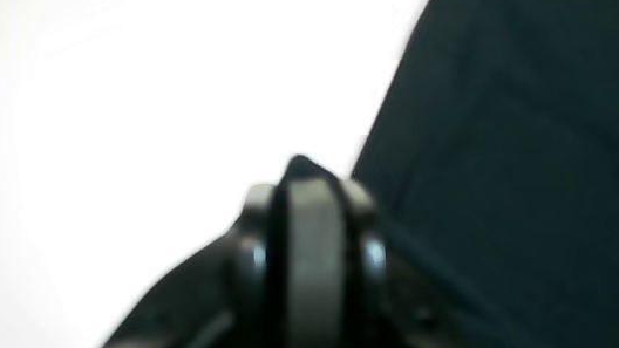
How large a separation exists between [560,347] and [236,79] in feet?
0.515

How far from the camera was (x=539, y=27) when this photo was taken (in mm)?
301

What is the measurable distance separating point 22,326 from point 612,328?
0.202m

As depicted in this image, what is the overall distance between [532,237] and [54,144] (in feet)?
0.593

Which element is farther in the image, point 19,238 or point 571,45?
point 571,45

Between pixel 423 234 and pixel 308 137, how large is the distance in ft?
0.188

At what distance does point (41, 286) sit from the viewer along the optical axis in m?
0.201

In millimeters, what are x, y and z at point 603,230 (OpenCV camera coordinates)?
(114, 23, 250)

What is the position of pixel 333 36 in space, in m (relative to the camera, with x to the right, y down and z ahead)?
(0.010, -0.056, 0.277)

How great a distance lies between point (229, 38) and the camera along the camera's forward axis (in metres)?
0.267

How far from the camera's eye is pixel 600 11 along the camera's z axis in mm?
314

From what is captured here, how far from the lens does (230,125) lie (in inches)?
9.70

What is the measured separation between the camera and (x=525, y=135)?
269 millimetres

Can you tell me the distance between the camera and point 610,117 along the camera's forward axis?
0.922 feet

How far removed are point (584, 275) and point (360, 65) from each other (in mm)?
121

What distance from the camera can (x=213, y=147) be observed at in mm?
240

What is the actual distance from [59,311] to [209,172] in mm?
72

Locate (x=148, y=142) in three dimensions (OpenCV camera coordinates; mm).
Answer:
(-59, -11, 237)

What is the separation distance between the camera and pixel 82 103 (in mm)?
240
